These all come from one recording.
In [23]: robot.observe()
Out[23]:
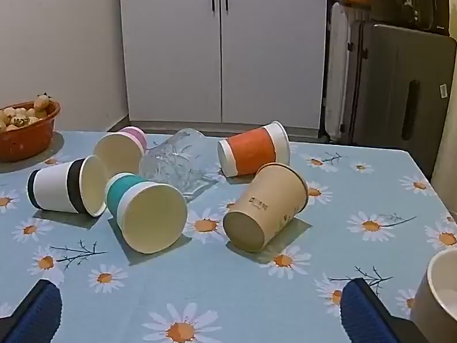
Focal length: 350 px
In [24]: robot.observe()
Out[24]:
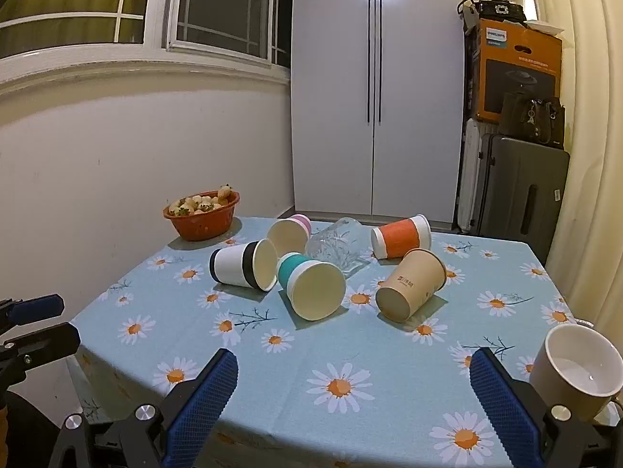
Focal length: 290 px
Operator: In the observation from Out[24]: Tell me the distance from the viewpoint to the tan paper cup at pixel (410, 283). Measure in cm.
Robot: Roughly 34.9 centimeters
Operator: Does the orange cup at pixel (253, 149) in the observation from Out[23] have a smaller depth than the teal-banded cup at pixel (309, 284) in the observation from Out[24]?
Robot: No
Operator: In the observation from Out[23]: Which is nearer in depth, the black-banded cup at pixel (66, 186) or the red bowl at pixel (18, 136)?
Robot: The black-banded cup
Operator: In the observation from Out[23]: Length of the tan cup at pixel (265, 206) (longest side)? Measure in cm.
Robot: Roughly 10.6 centimeters
